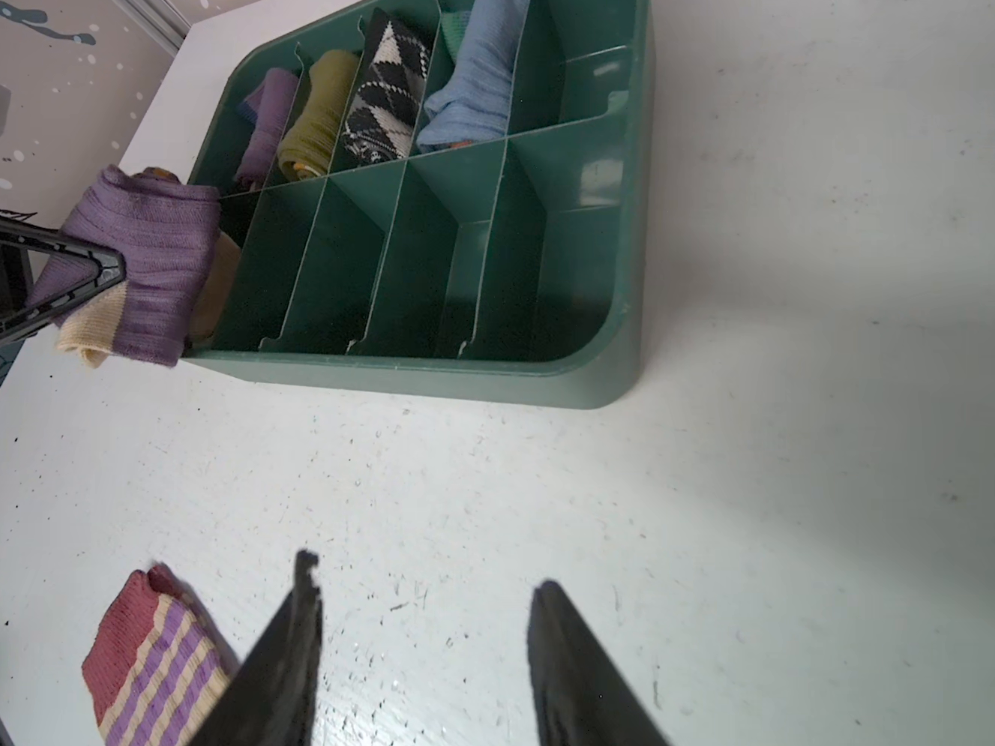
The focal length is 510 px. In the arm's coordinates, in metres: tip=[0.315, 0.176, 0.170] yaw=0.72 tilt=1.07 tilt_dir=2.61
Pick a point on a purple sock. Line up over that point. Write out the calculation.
Purple sock: pixel (280, 85)
Where the gripper would land: (606, 611)
Gap right in the image ≈ -0.153 m
Gap up in the image ≈ 0.314 m
Image right, in the arm's axes = (cos(yaw), sin(yaw)) = (cos(0.72), sin(0.72)) = (0.752, 0.659)
Image up, in the arm's axes = (-sin(yaw), cos(yaw)) = (-0.659, 0.752)
Move = gap right * image right + gap up * image up = -0.153 * (0.752, 0.659) + 0.314 * (-0.659, 0.752) = (-0.322, 0.135) m
New position = tip + move = (0.315, 0.176) + (-0.322, 0.135) = (-0.007, 0.311) m
Length of the move = sqrt((-0.322)^2 + 0.135^2) = 0.349 m
Lined up to begin with (within 0.02 m)? 0.349 >= 0.02, so no
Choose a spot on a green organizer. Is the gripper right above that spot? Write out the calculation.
Green organizer: pixel (445, 273)
Where the gripper would land: (606, 611)
Gap right in the image ≈ -0.063 m
Gap up in the image ≈ 0.174 m
Image right, in the arm's axes = (cos(yaw), sin(yaw)) = (cos(0.72), sin(0.72)) = (0.752, 0.659)
Image up, in the arm's axes = (-sin(yaw), cos(yaw)) = (-0.659, 0.752)
Move = gap right * image right + gap up * image up = -0.063 * (0.752, 0.659) + 0.174 * (-0.659, 0.752) = (-0.162, 0.089) m
New position = tip + move = (0.315, 0.176) + (-0.162, 0.089) = (0.153, 0.265) m
Length of the move = sqrt((-0.162)^2 + 0.089^2) = 0.185 m
Lined up (within 0.02 m)? 0.185 >= 0.02, so no
